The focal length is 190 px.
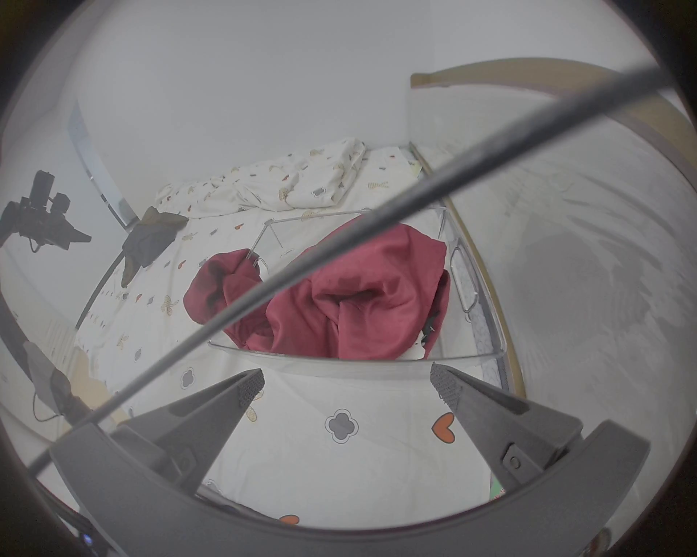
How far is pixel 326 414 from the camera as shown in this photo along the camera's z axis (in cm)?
24.2

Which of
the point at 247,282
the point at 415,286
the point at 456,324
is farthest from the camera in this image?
the point at 456,324

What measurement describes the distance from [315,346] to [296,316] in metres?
0.043

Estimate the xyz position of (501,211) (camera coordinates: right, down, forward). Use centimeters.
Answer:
(24.3, -10.7, 23.7)

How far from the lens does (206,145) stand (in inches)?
37.45

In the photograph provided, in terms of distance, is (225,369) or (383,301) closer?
(383,301)

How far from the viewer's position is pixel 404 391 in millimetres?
247

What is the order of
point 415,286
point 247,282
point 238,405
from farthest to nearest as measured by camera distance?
point 247,282
point 415,286
point 238,405

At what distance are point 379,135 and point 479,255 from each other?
3.304 feet

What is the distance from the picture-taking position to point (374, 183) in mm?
673

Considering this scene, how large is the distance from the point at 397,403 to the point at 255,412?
22.7 cm

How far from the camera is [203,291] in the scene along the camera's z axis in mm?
192

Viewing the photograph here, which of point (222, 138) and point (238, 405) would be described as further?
point (222, 138)

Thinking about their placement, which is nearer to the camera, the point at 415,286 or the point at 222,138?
the point at 415,286

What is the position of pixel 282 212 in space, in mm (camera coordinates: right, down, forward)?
(-235, -241, 640)

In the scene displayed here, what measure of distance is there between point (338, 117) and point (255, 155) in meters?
0.586

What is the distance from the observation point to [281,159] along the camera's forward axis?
930 millimetres

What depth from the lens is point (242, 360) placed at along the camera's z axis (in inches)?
12.16

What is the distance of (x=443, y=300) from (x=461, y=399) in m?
0.199

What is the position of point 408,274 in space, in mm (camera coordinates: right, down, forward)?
(68, -5, 206)

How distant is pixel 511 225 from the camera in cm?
21.6

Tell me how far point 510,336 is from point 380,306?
215 millimetres

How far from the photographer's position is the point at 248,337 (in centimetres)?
21.0
